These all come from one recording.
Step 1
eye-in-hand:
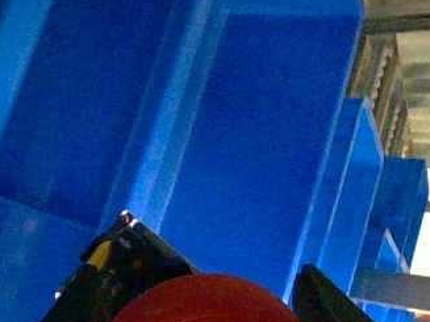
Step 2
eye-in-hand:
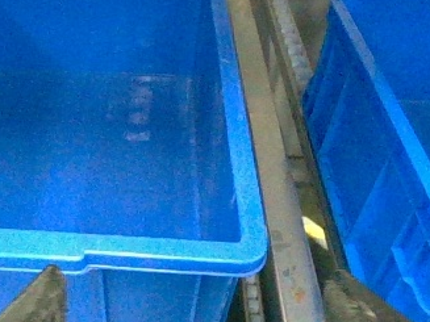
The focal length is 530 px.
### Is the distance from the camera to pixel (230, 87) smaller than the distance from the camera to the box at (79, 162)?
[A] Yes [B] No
A

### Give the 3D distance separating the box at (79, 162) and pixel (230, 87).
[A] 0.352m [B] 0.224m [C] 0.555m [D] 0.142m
B

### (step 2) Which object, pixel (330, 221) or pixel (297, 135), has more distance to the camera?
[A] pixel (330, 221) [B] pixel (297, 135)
B

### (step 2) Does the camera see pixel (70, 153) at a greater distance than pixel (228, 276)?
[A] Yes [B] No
A

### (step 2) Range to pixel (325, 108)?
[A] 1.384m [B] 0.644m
B

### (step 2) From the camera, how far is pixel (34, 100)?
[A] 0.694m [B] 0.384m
A

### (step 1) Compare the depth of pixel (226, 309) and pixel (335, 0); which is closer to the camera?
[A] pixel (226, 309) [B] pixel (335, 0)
A

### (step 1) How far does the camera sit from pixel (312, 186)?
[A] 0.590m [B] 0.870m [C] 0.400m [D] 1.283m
A

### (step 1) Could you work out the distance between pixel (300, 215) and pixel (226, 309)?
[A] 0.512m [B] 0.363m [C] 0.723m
A

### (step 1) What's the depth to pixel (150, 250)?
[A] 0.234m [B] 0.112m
B

